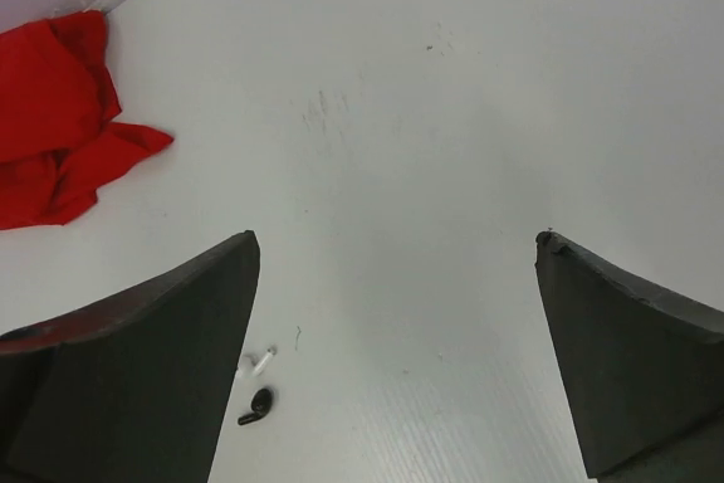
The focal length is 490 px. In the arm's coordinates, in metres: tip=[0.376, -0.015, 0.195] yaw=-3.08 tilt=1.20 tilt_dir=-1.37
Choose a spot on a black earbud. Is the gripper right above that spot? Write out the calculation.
Black earbud: pixel (264, 399)
Going straight down, the gripper lands at: (494, 288)
Offset right in the picture ≈ -0.163 m
Offset up in the picture ≈ -0.072 m
Picture right, in the arm's axes = (cos(yaw), sin(yaw)) = (cos(-3.08), sin(-3.08)) = (-0.998, -0.062)
Picture up, in the arm's axes = (-sin(yaw), cos(yaw)) = (0.062, -0.998)
Move = offset right × picture right + offset up × picture up = -0.163 × (-0.998, -0.062) + (-0.072) × (0.062, -0.998) = (0.158, 0.082) m
Goal = tip + move = (0.376, -0.015) + (0.158, 0.082) = (0.534, 0.067) m
Distance to move = √(0.158² + 0.082²) = 0.178 m
Lined up (within 0.02 m)? 0.178 ≥ 0.02, so no
